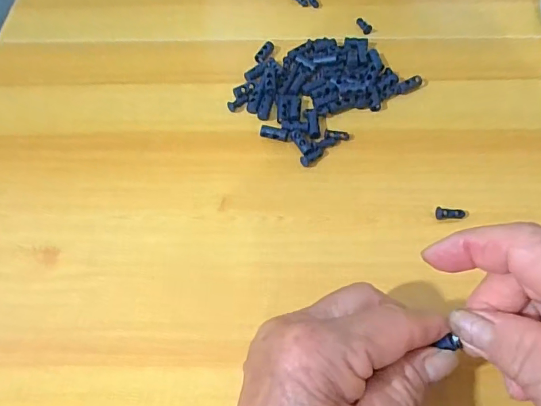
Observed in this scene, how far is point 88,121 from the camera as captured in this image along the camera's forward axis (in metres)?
0.316

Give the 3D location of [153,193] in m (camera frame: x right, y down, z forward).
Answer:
(-0.074, -0.006, 0.286)

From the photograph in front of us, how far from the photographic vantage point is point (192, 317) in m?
0.240

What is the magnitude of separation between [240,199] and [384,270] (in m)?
0.095

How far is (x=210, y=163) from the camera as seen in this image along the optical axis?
11.56 inches

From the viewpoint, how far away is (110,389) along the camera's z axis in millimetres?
223

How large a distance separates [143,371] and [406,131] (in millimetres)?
218

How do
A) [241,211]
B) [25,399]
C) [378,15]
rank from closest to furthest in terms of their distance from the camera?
[25,399] < [241,211] < [378,15]

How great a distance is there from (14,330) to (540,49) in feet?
1.307

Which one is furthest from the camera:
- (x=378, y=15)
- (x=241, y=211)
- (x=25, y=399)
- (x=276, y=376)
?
(x=378, y=15)

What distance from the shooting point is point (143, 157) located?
0.983 feet

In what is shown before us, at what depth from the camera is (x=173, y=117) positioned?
312 millimetres

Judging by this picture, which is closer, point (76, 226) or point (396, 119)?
point (76, 226)

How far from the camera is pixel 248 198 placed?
27.9 centimetres

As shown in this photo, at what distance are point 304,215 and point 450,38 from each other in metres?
0.197

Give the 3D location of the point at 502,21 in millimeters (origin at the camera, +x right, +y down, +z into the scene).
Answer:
(184, -143, 356)

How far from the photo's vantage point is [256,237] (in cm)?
26.4

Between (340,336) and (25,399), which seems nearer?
(340,336)

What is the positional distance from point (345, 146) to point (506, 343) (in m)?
0.159

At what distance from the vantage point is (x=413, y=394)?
0.594 feet

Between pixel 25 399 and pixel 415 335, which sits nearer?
pixel 415 335

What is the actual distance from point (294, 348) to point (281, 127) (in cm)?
17.1

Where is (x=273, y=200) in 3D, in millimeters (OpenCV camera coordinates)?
(2, -1, 277)
